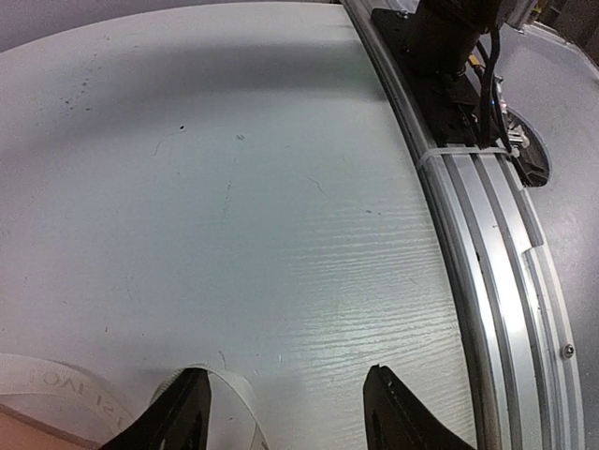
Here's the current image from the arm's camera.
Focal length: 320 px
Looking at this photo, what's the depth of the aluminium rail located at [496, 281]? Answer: The aluminium rail located at [496, 281] sits about 183 millimetres away.
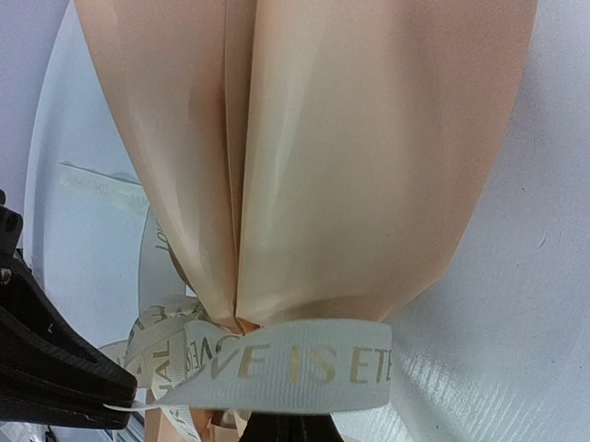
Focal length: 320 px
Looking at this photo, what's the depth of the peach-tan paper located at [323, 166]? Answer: The peach-tan paper located at [323, 166] sits about 70 millimetres away.
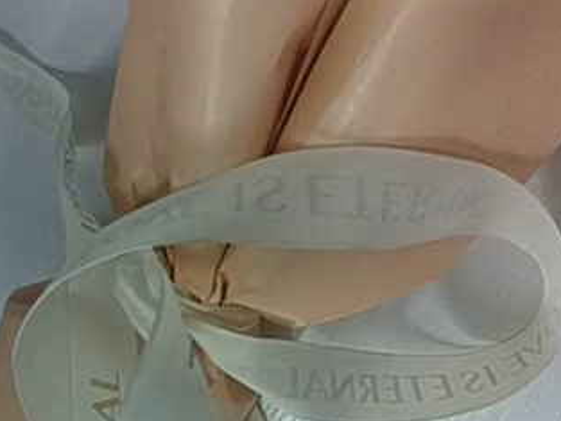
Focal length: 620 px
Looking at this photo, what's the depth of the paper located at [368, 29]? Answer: The paper located at [368, 29] sits about 132 millimetres away.
